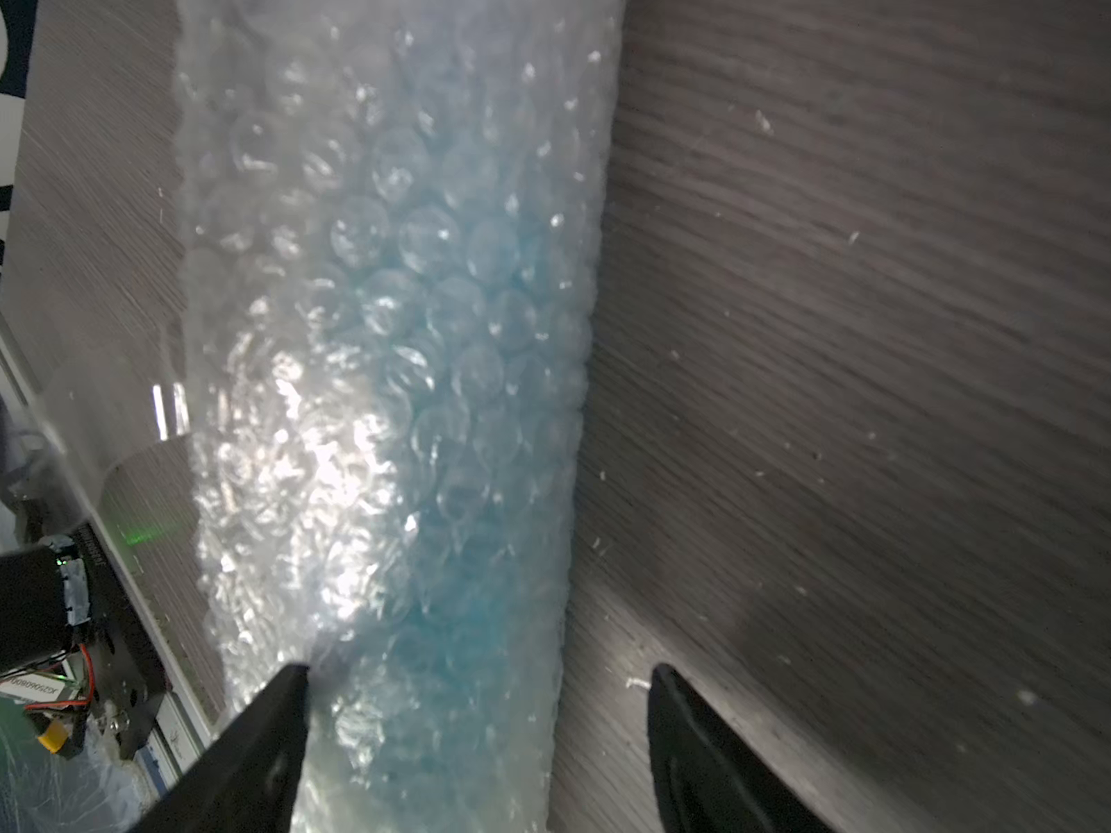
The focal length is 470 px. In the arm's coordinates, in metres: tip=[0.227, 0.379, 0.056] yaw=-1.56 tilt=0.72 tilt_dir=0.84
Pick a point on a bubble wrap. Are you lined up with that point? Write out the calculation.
Bubble wrap: at (391, 143)
Going straight down, the gripper lands at: (570, 615)
Error right in the picture ≈ 0.001 m
Error up in the picture ≈ 0.089 m
Picture right, in the arm's axes = (cos(yaw), sin(yaw)) = (cos(-1.56), sin(-1.56)) = (0.011, -1.000)
Picture up, in the arm's axes = (-sin(yaw), cos(yaw)) = (1.000, 0.011)
Move = error right × picture right + error up × picture up = 0.001 × (0.011, -1.000) + 0.089 × (1.000, 0.011) = (0.089, 0.000) m
Target = tip + move = (0.227, 0.379) + (0.089, 0.000) = (0.316, 0.379) m
Distance to move = √(0.089² + 0.000²) = 0.089 m
Lined up (within 0.02 m)? 0.089 ≥ 0.02, so no
